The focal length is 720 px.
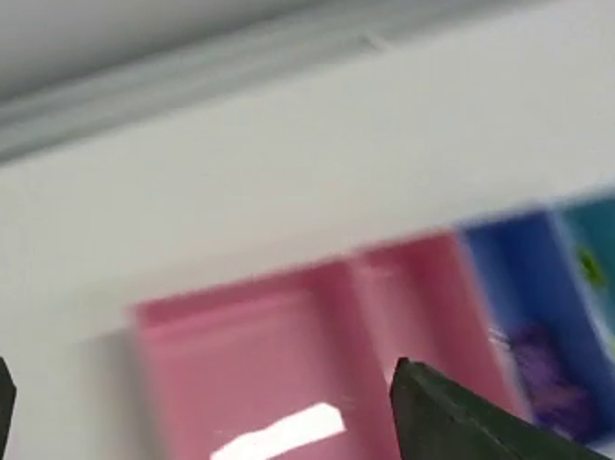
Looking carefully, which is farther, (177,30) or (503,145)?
(503,145)

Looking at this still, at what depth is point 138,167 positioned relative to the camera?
54.0 cm

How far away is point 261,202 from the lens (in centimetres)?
55.3

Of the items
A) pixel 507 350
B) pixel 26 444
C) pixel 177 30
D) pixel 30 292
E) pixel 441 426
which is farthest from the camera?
pixel 177 30

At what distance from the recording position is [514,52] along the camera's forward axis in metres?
0.661

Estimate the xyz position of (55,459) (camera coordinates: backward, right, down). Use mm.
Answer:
(-451, -166, 151)

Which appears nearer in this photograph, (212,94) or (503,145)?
(212,94)

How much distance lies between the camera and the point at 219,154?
559 mm

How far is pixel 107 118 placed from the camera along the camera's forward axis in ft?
1.824

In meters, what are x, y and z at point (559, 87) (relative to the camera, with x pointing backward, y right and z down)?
(-0.658, 0.216, -0.123)

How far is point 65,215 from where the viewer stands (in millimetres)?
513

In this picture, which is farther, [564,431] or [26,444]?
[564,431]

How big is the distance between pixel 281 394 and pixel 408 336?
106 millimetres

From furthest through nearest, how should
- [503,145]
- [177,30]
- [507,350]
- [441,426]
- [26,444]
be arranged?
[503,145] → [177,30] → [507,350] → [26,444] → [441,426]

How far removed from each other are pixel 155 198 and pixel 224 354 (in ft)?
0.423

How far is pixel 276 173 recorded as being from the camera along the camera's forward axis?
1.853ft

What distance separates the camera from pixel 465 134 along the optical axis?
2.025 feet

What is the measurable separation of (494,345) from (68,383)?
0.934ft

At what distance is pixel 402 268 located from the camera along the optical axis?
0.555 m

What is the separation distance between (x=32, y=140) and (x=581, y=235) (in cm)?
43.7

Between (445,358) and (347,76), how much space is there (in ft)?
0.800

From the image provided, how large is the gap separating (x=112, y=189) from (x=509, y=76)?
35.4 centimetres

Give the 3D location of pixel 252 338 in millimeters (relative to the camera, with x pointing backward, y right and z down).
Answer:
(-510, -40, 78)
